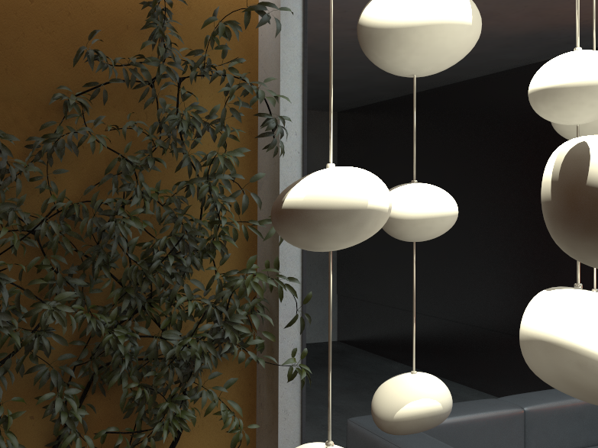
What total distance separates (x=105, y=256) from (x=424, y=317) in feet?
16.6

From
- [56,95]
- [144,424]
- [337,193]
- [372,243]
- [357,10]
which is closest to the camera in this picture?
[337,193]

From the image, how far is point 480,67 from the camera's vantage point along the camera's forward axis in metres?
6.11

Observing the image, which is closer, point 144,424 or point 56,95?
point 56,95

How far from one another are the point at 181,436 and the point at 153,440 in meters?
0.44

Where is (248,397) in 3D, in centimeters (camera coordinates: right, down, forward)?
(-25, 85, 334)

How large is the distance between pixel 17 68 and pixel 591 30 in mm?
3937

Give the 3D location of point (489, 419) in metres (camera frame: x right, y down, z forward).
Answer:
(0.99, 1.02, 3.64)

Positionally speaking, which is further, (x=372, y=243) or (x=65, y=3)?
(x=372, y=243)

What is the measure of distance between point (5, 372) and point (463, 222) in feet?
16.4

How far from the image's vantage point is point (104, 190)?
299 centimetres

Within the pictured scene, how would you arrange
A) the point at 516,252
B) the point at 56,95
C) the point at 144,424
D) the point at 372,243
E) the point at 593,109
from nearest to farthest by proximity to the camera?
the point at 593,109 → the point at 56,95 → the point at 144,424 → the point at 516,252 → the point at 372,243

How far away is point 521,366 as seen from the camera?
20.1 feet

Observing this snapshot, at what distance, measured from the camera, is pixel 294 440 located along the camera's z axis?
3.18 metres

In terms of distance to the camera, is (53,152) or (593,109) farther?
(53,152)

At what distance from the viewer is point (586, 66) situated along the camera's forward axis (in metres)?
0.52

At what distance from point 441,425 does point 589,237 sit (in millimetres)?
3433

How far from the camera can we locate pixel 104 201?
2.75 metres

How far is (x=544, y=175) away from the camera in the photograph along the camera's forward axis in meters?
0.31

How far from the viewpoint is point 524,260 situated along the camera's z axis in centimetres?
608

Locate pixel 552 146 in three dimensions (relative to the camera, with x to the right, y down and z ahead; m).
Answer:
(2.12, -0.66, 5.78)

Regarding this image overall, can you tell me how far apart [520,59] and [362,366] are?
363 centimetres

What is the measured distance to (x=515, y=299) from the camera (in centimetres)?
617
